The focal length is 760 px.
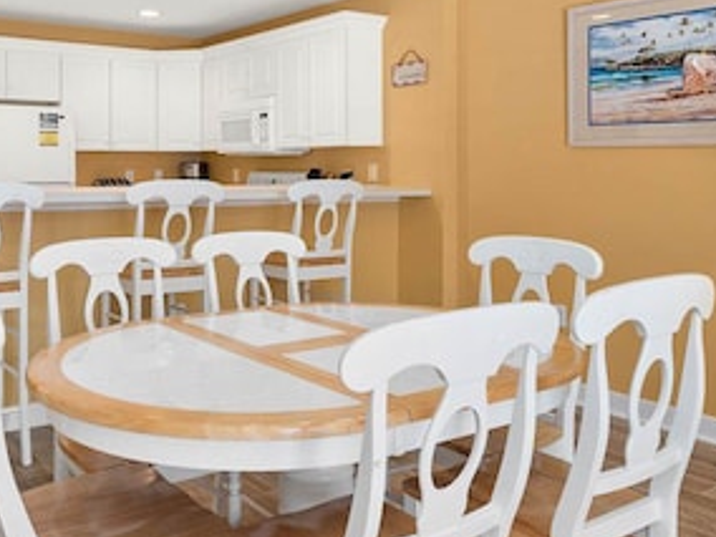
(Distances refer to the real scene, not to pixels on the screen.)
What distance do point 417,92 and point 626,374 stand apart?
1944mm

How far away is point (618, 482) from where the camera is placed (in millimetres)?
1695

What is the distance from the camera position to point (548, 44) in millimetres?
4024

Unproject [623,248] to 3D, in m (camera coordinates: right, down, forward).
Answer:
(1.24, -0.12, 3.87)

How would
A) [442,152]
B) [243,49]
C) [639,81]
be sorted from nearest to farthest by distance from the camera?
[639,81], [442,152], [243,49]

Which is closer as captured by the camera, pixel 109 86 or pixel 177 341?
pixel 177 341

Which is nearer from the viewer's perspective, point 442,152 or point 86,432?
point 86,432

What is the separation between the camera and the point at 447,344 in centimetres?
125

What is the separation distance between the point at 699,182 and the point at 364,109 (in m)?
2.01

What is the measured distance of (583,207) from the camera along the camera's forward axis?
157 inches

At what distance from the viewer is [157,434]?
1.35 meters

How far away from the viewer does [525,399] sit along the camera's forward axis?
1.40 metres

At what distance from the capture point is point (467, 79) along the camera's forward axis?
4.47m

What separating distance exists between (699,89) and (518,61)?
98 centimetres

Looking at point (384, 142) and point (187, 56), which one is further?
point (187, 56)

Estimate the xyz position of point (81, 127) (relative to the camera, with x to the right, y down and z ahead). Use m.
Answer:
(-2.20, -1.12, 5.70)

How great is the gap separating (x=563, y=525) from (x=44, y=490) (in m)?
1.10

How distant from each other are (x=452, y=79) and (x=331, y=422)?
3453 mm

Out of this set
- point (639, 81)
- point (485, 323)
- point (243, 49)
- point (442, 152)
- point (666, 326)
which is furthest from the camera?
point (243, 49)

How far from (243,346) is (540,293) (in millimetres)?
1032

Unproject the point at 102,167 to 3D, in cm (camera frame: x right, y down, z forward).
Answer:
(-221, -87, 622)

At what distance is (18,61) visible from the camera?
525cm

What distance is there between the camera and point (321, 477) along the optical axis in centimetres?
200
